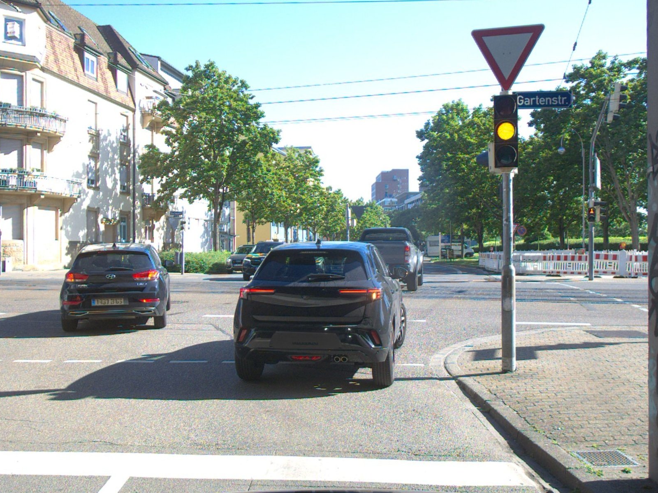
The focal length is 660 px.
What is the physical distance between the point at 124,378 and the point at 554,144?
38909 millimetres

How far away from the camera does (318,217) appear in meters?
79.6

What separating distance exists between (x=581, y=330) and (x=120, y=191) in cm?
4036

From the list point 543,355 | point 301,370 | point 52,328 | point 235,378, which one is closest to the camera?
point 235,378

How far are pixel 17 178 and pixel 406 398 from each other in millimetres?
34706

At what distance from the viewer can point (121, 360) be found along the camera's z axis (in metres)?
8.80

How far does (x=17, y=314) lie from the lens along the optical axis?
14.3 m

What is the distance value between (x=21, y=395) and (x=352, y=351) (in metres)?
3.51

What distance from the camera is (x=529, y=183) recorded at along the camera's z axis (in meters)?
44.3

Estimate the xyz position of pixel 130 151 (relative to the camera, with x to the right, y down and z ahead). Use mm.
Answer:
(-14491, -6595, 48101)

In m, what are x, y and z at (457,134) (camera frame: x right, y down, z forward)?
(9.39, -7.84, 48.73)

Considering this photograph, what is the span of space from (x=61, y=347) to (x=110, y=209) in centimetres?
3711

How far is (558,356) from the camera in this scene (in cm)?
883

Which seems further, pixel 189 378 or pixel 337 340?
pixel 189 378

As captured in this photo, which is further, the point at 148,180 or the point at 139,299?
the point at 148,180

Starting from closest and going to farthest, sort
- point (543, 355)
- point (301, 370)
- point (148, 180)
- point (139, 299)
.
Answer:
point (301, 370) < point (543, 355) < point (139, 299) < point (148, 180)

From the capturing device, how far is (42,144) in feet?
123

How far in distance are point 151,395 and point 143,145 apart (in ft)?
149

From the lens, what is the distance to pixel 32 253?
36.7 meters

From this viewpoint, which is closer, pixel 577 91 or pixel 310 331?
pixel 310 331

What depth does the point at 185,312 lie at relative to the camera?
14.2 meters

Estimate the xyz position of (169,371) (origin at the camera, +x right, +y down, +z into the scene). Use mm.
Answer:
(-1947, 1451, 8052)

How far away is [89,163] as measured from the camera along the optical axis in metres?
42.7
